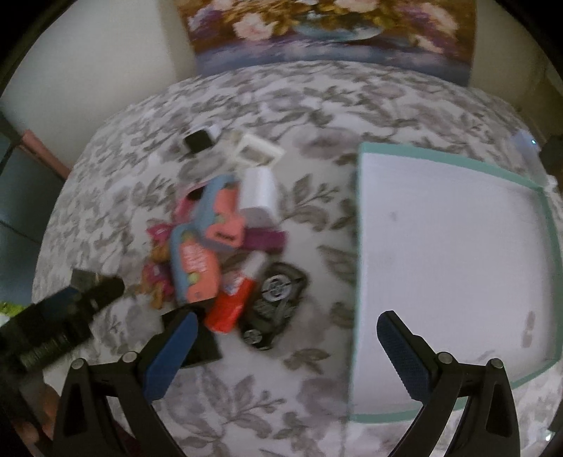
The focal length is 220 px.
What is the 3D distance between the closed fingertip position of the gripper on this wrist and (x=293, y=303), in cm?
3.0

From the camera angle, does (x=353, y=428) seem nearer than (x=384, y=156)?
Yes

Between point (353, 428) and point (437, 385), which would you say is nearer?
point (437, 385)

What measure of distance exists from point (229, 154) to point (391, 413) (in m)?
0.313

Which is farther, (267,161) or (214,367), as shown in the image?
(267,161)

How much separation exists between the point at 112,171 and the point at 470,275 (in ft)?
1.830

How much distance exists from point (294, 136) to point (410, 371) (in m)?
0.246

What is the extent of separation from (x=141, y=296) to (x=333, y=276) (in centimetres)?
20.4

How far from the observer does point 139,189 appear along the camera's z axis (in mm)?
259

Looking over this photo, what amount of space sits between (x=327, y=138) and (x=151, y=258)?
22.7 centimetres

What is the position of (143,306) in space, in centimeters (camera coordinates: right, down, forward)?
(-15.6, 6.5, 19.5)

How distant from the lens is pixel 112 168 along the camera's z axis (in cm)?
30.8

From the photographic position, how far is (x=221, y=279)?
0.185m

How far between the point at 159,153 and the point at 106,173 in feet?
0.586

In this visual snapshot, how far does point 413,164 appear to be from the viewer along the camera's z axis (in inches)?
7.12

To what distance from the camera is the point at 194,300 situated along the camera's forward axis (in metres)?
0.164

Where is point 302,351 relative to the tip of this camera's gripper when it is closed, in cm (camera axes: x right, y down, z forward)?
(1.3, 4.5, 2.8)

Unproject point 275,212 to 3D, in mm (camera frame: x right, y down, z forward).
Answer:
(-9, -30, 185)

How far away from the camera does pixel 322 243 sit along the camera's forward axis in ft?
0.603

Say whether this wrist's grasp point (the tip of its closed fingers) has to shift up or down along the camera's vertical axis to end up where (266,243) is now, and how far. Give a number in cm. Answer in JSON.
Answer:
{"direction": "up", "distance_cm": 4.0}

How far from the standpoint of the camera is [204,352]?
14.7 cm

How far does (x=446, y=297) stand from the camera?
14.4 cm

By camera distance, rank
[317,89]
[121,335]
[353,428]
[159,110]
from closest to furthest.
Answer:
[353,428], [121,335], [317,89], [159,110]

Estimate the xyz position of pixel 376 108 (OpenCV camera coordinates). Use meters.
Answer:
(0.122, -0.186, 0.227)

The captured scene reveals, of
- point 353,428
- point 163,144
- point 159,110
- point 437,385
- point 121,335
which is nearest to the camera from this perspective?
point 437,385

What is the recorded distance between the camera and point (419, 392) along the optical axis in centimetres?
5.7

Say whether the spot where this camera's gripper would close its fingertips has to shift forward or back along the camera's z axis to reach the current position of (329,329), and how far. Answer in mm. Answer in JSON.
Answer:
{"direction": "forward", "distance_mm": 30}
